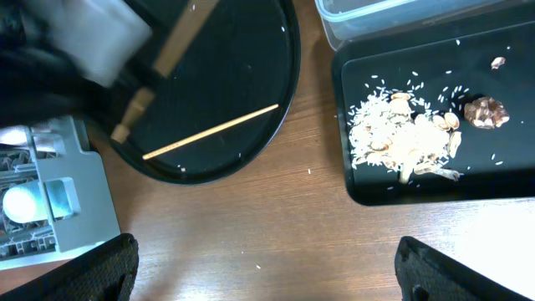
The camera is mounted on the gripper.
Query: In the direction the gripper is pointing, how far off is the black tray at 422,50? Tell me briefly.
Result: That'd be 26.6 cm.
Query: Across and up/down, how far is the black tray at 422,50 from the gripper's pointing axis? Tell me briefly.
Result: Go 18.3 cm to the right and 4.6 cm up.
